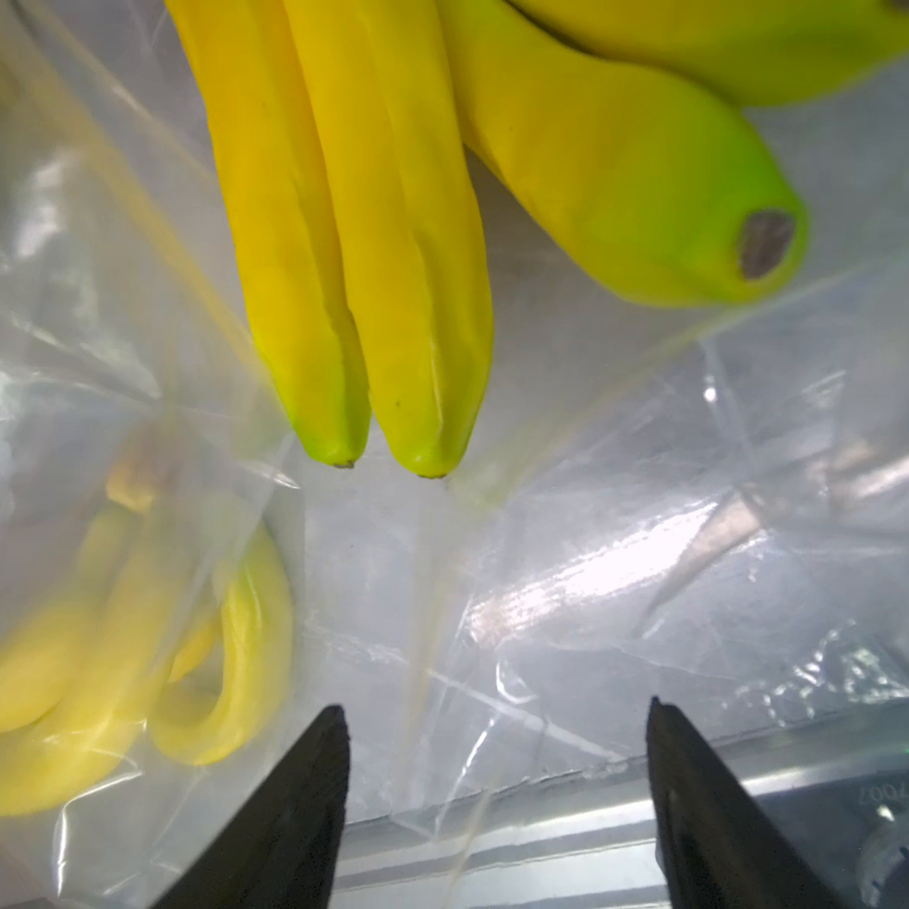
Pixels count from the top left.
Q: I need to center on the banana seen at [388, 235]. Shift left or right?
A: Relative to the gripper, the banana seen at [388, 235] is on the left.
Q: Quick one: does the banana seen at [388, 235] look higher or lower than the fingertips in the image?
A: In the image, the banana seen at [388, 235] appears higher than the fingertips.
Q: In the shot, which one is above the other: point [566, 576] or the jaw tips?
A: In the shot, point [566, 576] is above the jaw tips.
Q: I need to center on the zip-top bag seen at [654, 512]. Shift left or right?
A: Relative to the gripper, the zip-top bag seen at [654, 512] is on the right.
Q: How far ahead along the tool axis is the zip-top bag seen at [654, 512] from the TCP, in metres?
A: The zip-top bag seen at [654, 512] lies ahead of the gripper tips, along the gripper axis, by 0.088 metres.
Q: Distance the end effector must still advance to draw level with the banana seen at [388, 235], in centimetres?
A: Along where the gripper points, the separation between its tips and the banana seen at [388, 235] is 5.3 centimetres.
